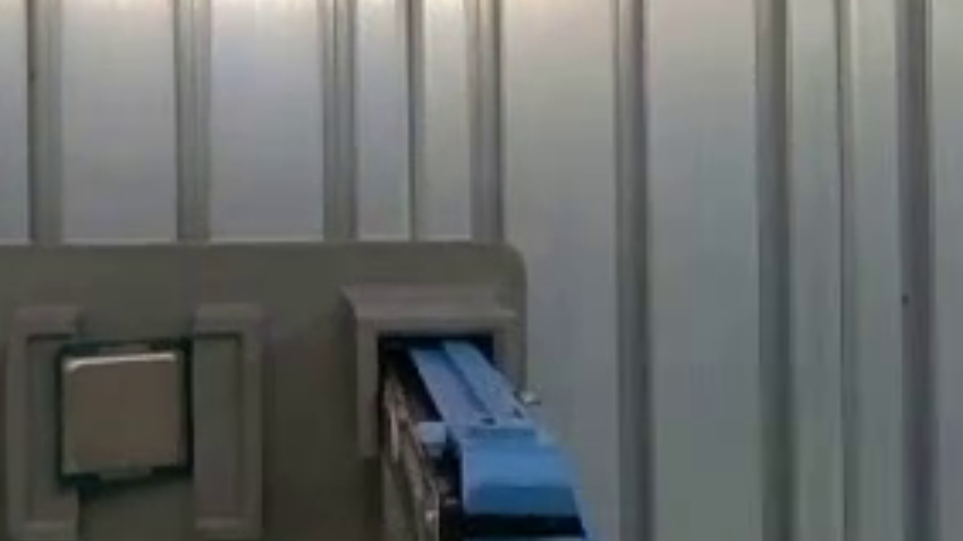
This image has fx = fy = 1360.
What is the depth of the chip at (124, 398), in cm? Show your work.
Physical size: about 3.5 cm
Edges: (124, 345), (124, 481)
Size in pixels = 481 - 345 = 136 px
Distance = focal length * physical size / size in pixels = 1360 * 3.5 / 136 = 35.0 cm
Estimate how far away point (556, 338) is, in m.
0.370
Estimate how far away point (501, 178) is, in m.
0.372
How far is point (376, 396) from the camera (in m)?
0.326
